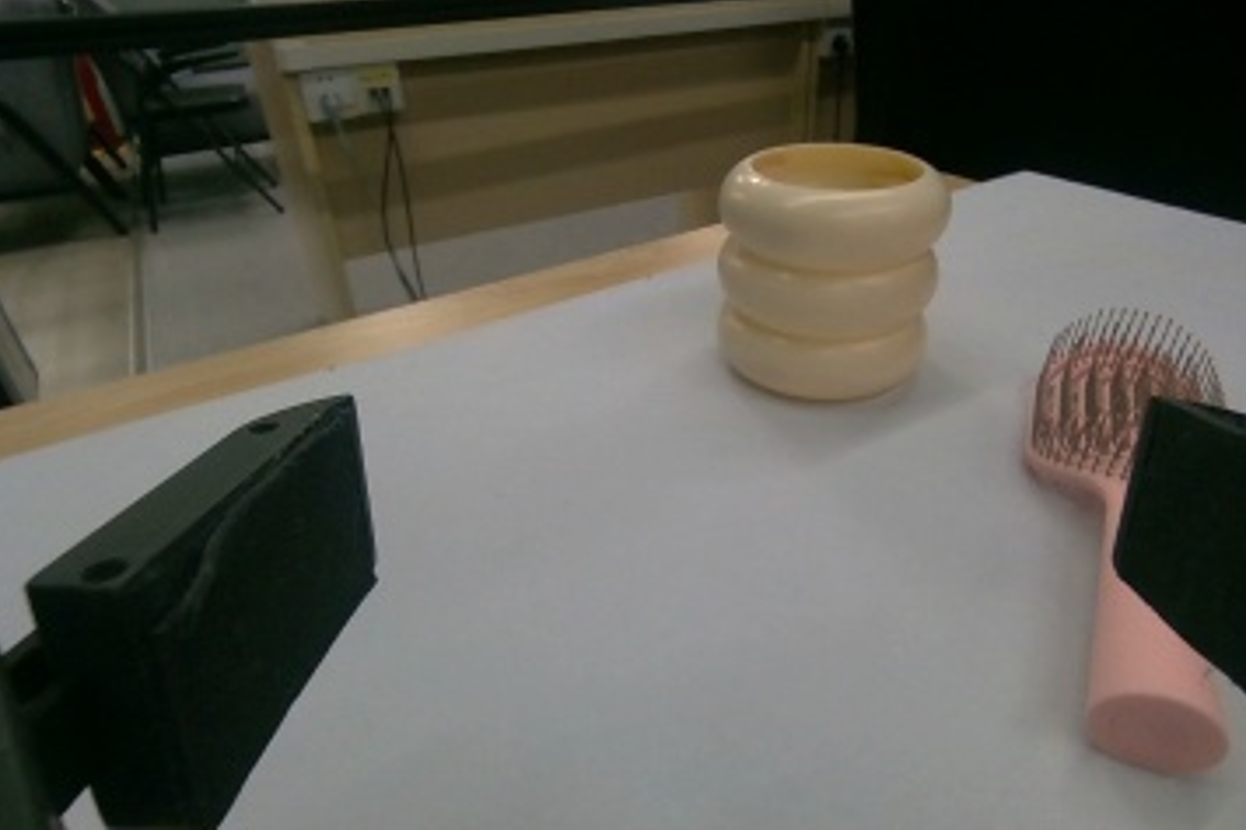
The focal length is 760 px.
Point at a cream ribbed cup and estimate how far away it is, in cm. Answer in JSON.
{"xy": [831, 274], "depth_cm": 32.7}
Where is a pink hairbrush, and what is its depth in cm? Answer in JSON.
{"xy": [1149, 688], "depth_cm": 19.2}
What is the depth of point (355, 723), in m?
0.221
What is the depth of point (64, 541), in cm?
28.9
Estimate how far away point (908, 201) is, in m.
0.312
